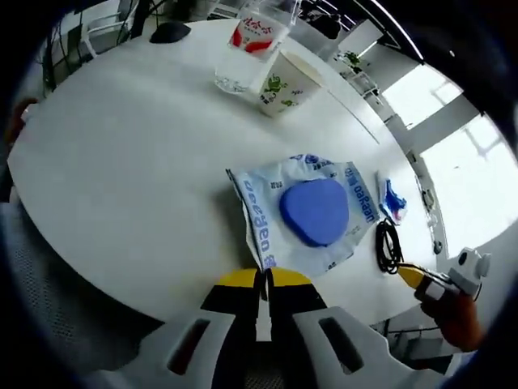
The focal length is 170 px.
| more distant of the white round table at (129, 163) / the blue oval lid at (315, 212) | The blue oval lid. |
| the blue oval lid at (315, 212) grip opening | 68 millimetres. |
| camera-nearest of the printed paper cup at (287, 85) and the small blue packet at (392, 198) | The printed paper cup. |
| true distance the printed paper cup at (287, 85) to the blue oval lid at (315, 212) | 141 millimetres. |
